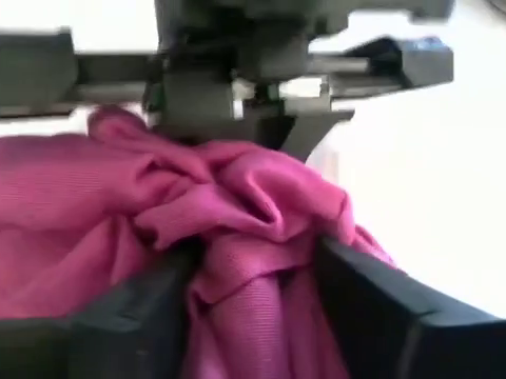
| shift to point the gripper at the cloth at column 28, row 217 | 2.6in left; 0.6in up |
